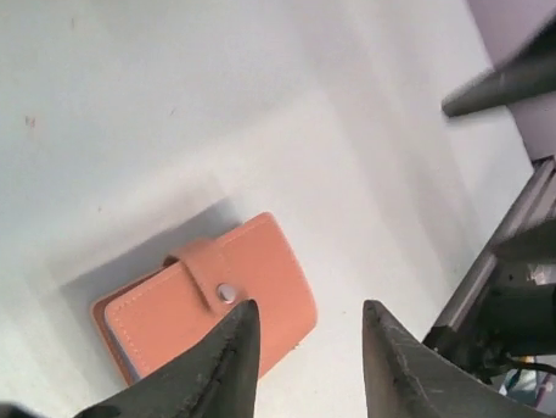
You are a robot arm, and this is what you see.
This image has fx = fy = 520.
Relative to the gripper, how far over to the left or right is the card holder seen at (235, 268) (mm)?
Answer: left: 37
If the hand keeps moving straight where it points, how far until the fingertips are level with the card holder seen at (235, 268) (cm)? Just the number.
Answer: 7
